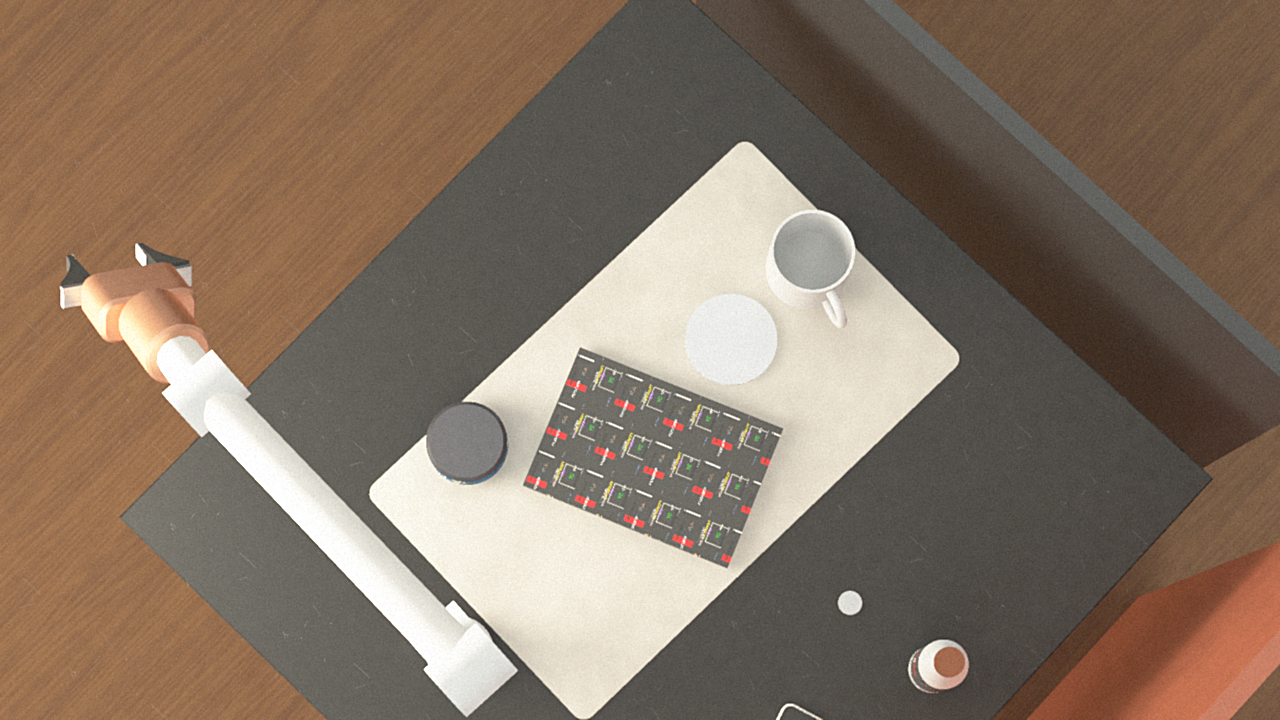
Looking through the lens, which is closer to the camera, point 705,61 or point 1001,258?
point 705,61

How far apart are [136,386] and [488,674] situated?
1595mm

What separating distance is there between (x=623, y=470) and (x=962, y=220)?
1.880 ft

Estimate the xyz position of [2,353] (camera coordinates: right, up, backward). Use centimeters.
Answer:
(-87.7, 0.9, -367.8)

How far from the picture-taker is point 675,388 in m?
2.818

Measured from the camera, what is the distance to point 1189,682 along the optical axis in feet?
8.514

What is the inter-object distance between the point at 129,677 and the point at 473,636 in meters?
1.519

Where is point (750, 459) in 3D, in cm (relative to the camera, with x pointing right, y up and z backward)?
(11.6, -10.4, -280.6)

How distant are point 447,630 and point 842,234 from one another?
77.0 centimetres

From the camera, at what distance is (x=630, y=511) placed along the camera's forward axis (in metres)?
2.796

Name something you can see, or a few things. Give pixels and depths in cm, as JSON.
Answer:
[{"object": "bottle", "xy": [938, 666], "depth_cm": 263.1}, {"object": "book", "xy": [653, 457], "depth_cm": 280.6}]

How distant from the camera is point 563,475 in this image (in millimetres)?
2802

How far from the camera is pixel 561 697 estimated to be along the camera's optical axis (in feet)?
9.104

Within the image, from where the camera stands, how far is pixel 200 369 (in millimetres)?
2338

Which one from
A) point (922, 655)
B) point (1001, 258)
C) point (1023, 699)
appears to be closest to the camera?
point (922, 655)

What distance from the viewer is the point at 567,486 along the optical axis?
280.0 centimetres

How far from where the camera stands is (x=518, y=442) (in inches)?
110.95

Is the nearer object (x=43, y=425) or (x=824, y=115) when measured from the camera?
(x=824, y=115)
